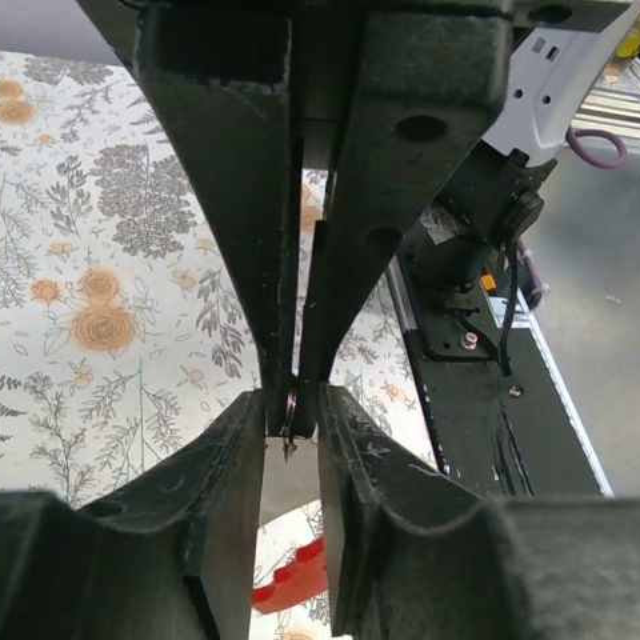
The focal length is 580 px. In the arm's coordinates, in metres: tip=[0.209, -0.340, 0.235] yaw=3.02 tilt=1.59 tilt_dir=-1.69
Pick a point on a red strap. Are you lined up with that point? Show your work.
Red strap: pixel (300, 574)
Spot straight below the gripper: (289, 398)
Offset right in the picture ≈ 0.027 m
Offset up in the picture ≈ -0.006 m
Picture right, in the arm's axes = (cos(yaw), sin(yaw)) = (cos(3.02), sin(3.02)) = (-0.993, 0.121)
Picture up, in the arm's axes = (-sin(yaw), cos(yaw)) = (-0.121, -0.993)
Move = offset right × picture right + offset up × picture up = 0.027 × (-0.993, 0.121) + (-0.006) × (-0.121, -0.993) = (-0.026, 0.009) m
Goal = tip + move = (0.209, -0.340) + (-0.026, 0.009) = (0.183, -0.331) m
Length of the move = √((-0.026)² + 0.009²) = 0.028 m
Lined up (within 0.02 m)? 0.028 ≥ 0.02, so no
